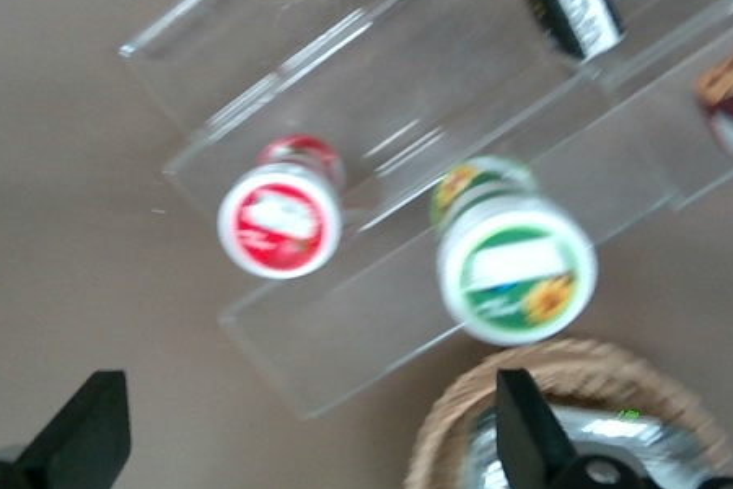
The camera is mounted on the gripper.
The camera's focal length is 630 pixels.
(1) What left-right shift would put the TCP in line with the green gum at [515, 259]?
Solution: right: 68 mm
(2) Would a 100 mm advance of the TCP along its approach vector fall short of the green gum at [515, 259]? (Y/N)
Solution: N
